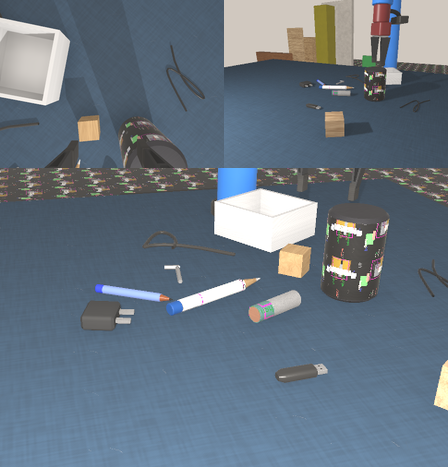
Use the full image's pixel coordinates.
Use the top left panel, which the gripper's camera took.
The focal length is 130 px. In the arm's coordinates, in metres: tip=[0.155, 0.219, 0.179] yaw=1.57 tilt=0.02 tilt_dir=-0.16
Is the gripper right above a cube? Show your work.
Cube: at (88, 128)
Going straight down, the gripper lands at: (108, 118)
Offset right in the image ≈ -0.032 m
Offset up in the image ≈ -0.007 m
Image right, in the arm's axes = (cos(yaw), sin(yaw)) = (cos(1.57), sin(1.57)) = (0.001, 1.000)
Image up, in the arm's axes = (-sin(yaw), cos(yaw)) = (-1.000, 0.001)
Move = offset right × image right + offset up × image up = -0.032 × (0.001, 1.000) + (-0.007) × (-1.000, 0.001) = (0.007, -0.032) m
New position = tip + move = (0.155, 0.219) + (0.007, -0.032) = (0.162, 0.187) m
Length of the move = √(0.007² + (-0.032)²) = 0.033 m
Lined up (within 0.02 m)? 0.033 ≥ 0.02, so no
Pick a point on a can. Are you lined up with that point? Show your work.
Can: at (152, 138)
Going straight down, the gripper lands at: (108, 118)
Offset right in the image ≈ 0.053 m
Offset up in the image ≈ 0.003 m
Image right, in the arm's axes = (cos(yaw), sin(yaw)) = (cos(1.57), sin(1.57)) = (0.001, 1.000)
Image up, in the arm's axes = (-sin(yaw), cos(yaw)) = (-1.000, 0.001)
Move = offset right × image right + offset up × image up = 0.053 × (0.001, 1.000) + 0.003 × (-1.000, 0.001) = (-0.003, 0.053) m
New position = tip + move = (0.155, 0.219) + (-0.003, 0.053) = (0.152, 0.272) m
Length of the move = √((-0.003)² + 0.053²) = 0.053 m
Lined up (within 0.02 m)? 0.053 ≥ 0.02, so no
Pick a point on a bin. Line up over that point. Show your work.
Bin: at (31, 62)
Going straight down, the gripper lands at: (108, 118)
Offset right in the image ≈ -0.141 m
Offset up in the image ≈ 0.109 m
Image right, in the arm's axes = (cos(yaw), sin(yaw)) = (cos(1.57), sin(1.57)) = (0.001, 1.000)
Image up, in the arm's axes = (-sin(yaw), cos(yaw)) = (-1.000, 0.001)
Move = offset right × image right + offset up × image up = -0.141 × (0.001, 1.000) + 0.109 × (-1.000, 0.001) = (-0.109, -0.141) m
New position = tip + move = (0.155, 0.219) + (-0.109, -0.141) = (0.046, 0.078) m
Length of the move = √((-0.109)² + (-0.141)²) = 0.178 m
Already lined up (within 0.02 m)? 0.178 ≥ 0.02, so no
